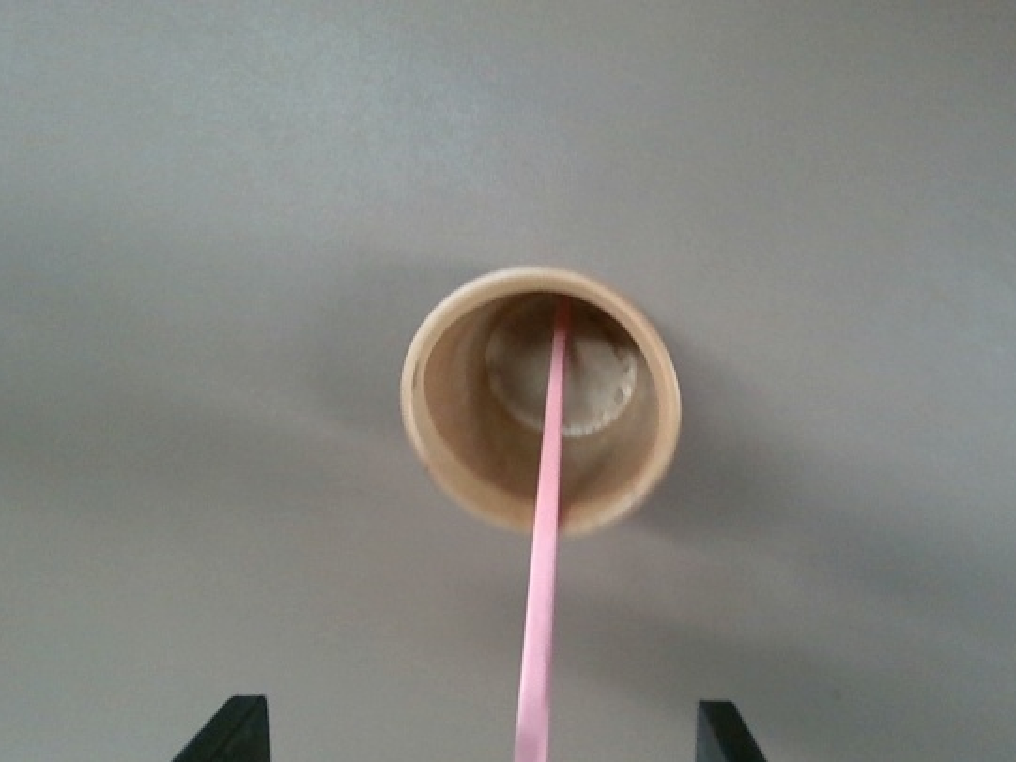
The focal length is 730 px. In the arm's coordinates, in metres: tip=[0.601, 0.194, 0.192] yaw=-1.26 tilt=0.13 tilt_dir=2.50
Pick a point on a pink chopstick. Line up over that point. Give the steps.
Pink chopstick: pixel (530, 749)
Spot straight below the gripper: (551, 505)
Offset right in the image ≈ 0.008 m, after correcting for the viewing angle (in raw pixels, the point is left of the landing spot)
Offset up in the image ≈ -0.011 m
Image right, in the arm's axes = (cos(yaw), sin(yaw)) = (cos(-1.26), sin(-1.26)) = (0.306, -0.952)
Image up, in the arm's axes = (-sin(yaw), cos(yaw)) = (0.952, 0.306)
Move = offset right * image right + offset up * image up = 0.008 * (0.306, -0.952) + (-0.011) * (0.952, 0.306) = (-0.008, -0.011) m
New position = tip + move = (0.601, 0.194) + (-0.008, -0.011) = (0.593, 0.183) m
Distance to move = sqrt((-0.008)^2 + (-0.011)^2) = 0.014 m
Lined up to begin with (within 0.02 m)? 0.014 < 0.02, so yes
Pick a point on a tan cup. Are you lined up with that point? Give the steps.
Tan cup: pixel (472, 389)
Spot straight below the gripper: (551, 505)
Offset right in the image ≈ -0.027 m
Offset up in the image ≈ 0.061 m
Image right, in the arm's axes = (cos(yaw), sin(yaw)) = (cos(-1.26), sin(-1.26)) = (0.306, -0.952)
Image up, in the arm's axes = (-sin(yaw), cos(yaw)) = (0.952, 0.306)
Move = offset right * image right + offset up * image up = -0.027 * (0.306, -0.952) + 0.061 * (0.952, 0.306) = (0.050, 0.044) m
New position = tip + move = (0.601, 0.194) + (0.050, 0.044) = (0.651, 0.238) m
Distance to move = sqrt(0.050^2 + 0.044^2) = 0.067 m
Lined up (within 0.02 m)? 0.067 >= 0.02, so no
